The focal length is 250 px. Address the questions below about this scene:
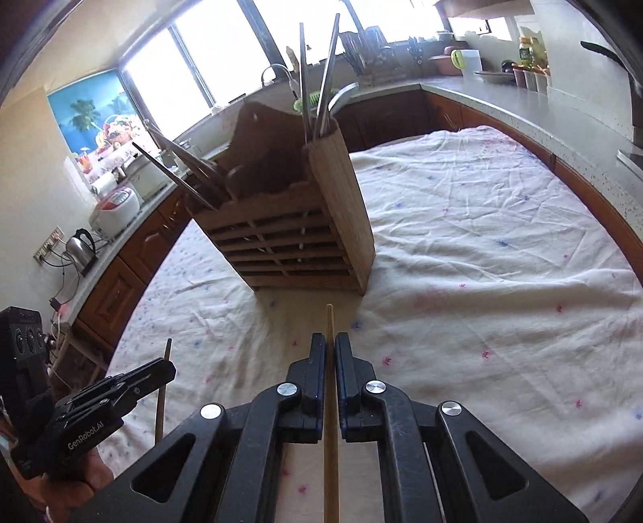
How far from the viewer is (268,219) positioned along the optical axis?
18.6cm

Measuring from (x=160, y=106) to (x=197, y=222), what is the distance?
240.4cm

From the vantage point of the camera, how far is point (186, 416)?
191 millimetres

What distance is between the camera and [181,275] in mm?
394

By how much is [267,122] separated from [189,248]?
0.378 meters

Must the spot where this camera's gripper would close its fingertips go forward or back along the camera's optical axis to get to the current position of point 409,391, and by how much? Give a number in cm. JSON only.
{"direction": "forward", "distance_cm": 2.1}

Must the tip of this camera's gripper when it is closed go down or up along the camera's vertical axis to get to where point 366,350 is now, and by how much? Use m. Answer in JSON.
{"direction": "down", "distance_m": 0.021}

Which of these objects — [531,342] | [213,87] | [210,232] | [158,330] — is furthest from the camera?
[213,87]

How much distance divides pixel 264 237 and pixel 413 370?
15.8cm

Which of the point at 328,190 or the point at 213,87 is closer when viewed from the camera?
the point at 328,190

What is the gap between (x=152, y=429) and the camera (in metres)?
0.187

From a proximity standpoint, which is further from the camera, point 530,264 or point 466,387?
point 530,264

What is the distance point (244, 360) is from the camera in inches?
8.60

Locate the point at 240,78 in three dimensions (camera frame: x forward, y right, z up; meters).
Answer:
(1.388, -0.675, 1.546)

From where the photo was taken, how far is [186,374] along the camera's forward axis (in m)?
0.230

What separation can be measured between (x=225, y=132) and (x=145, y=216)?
98.0 cm

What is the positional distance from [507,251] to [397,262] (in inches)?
4.43

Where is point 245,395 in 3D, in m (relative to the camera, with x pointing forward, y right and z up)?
(0.191, -0.071, -0.104)

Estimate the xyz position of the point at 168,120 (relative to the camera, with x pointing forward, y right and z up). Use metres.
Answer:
(1.595, -1.451, 1.426)

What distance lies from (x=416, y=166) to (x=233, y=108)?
1707 millimetres

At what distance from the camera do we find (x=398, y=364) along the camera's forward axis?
0.549 feet

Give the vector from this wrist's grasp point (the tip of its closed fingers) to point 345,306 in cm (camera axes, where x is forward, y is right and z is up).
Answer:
(9.2, 1.6, 0.9)

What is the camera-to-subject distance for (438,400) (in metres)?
0.138

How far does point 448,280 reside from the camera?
0.196m

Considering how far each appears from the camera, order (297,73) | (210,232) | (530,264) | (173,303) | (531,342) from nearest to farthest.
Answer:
(531,342) → (530,264) → (210,232) → (173,303) → (297,73)

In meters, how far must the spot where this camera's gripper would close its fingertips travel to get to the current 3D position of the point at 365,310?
0.088
